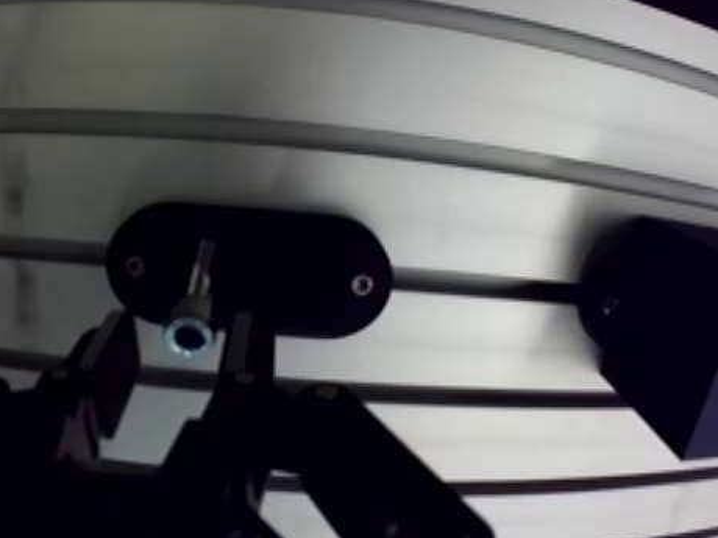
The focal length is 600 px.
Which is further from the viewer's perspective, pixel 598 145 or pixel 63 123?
pixel 598 145

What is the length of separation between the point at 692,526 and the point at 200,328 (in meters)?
0.322

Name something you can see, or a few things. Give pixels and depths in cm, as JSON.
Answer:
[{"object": "dark cube-shaped block", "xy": [704, 336], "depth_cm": 18.7}]

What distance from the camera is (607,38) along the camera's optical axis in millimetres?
210

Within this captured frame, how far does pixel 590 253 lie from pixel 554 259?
0.017 meters

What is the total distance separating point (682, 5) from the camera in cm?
20.9

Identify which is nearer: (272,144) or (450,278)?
(272,144)

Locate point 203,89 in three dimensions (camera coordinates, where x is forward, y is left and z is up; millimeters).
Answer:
(198, 53, 63)

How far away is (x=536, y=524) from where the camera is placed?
0.922 feet

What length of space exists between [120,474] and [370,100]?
6.14 inches

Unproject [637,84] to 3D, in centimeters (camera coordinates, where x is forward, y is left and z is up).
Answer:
(21.7, -11.5, 7.4)

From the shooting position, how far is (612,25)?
0.208 m

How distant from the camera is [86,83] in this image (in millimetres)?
192

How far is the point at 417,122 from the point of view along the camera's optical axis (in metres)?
0.212

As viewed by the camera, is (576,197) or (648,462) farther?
(648,462)

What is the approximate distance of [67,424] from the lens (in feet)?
0.351

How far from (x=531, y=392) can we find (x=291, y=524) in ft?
0.415

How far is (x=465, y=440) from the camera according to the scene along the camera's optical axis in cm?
25.7
